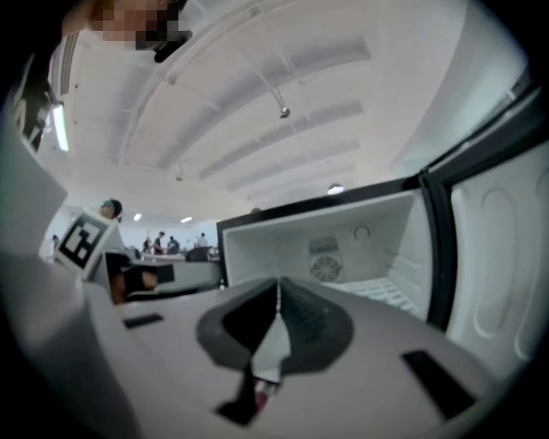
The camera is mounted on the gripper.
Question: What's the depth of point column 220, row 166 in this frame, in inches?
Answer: 140.5 in

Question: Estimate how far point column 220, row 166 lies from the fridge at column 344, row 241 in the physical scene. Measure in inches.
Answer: 160.8 in

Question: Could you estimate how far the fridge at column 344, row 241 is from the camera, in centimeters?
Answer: 34.4 cm

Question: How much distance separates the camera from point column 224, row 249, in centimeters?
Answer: 26.4 cm

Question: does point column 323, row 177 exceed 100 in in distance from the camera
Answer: Yes

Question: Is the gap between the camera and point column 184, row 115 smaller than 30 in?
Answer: No

